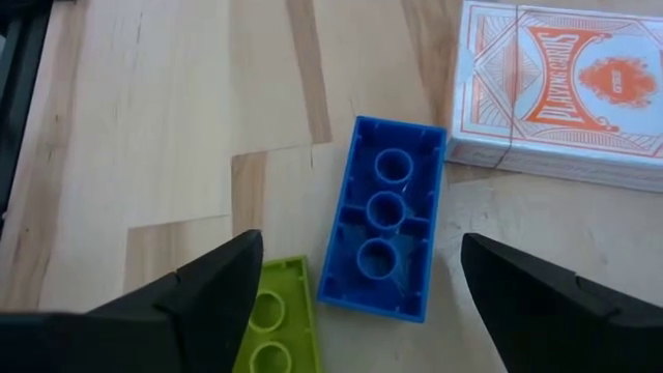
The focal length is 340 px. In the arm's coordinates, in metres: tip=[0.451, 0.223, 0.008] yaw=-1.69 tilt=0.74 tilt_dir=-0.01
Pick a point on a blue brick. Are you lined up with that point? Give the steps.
Blue brick: at (383, 233)
Going straight down, the gripper lands at: (364, 245)
Gap right in the image ~ 0.007 m
Gap up in the image ~ 0.003 m
Image right, in the arm's axes = (cos(yaw), sin(yaw)) = (cos(-1.69), sin(-1.69)) = (-0.119, -0.993)
Image up, in the arm's axes = (-sin(yaw), cos(yaw)) = (0.993, -0.119)
Move = gap right * image right + gap up * image up = 0.007 * (-0.119, -0.993) + 0.003 * (0.993, -0.119) = (0.002, -0.007) m
New position = tip + move = (0.451, 0.223) + (0.002, -0.007) = (0.453, 0.216) m
Distance to move = sqrt(0.002**2 + (-0.007)**2) = 0.007 m
Lined up (within 0.02 m)? 0.007 < 0.02, so yes
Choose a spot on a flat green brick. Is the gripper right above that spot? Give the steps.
Flat green brick: at (271, 332)
Going straight down, the gripper lands at: (364, 245)
Gap right in the image ~ -0.031 m
Gap up in the image ~ -0.027 m
Image right, in the arm's axes = (cos(yaw), sin(yaw)) = (cos(-1.69), sin(-1.69)) = (-0.119, -0.993)
Image up, in the arm's axes = (-sin(yaw), cos(yaw)) = (0.993, -0.119)
Move = gap right * image right + gap up * image up = -0.031 * (-0.119, -0.993) + (-0.027) * (0.993, -0.119) = (-0.023, 0.034) m
New position = tip + move = (0.451, 0.223) + (-0.023, 0.034) = (0.428, 0.257) m
Distance to move = sqrt((-0.023)**2 + 0.034**2) = 0.041 m
Lined up (within 0.02 m)? 0.041 >= 0.02, so no
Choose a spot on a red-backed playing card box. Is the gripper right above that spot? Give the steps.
Red-backed playing card box: at (565, 93)
Going straight down, the gripper lands at: (364, 245)
Gap right in the image ~ 0.075 m
Gap up in the image ~ 0.054 m
Image right, in the arm's axes = (cos(yaw), sin(yaw)) = (cos(-1.69), sin(-1.69)) = (-0.119, -0.993)
Image up, in the arm's axes = (-sin(yaw), cos(yaw)) = (0.993, -0.119)
Move = gap right * image right + gap up * image up = 0.075 * (-0.119, -0.993) + 0.054 * (0.993, -0.119) = (0.045, -0.081) m
New position = tip + move = (0.451, 0.223) + (0.045, -0.081) = (0.496, 0.142) m
Distance to move = sqrt(0.045**2 + (-0.081)**2) = 0.093 m
Lined up (within 0.02 m)? 0.093 >= 0.02, so no
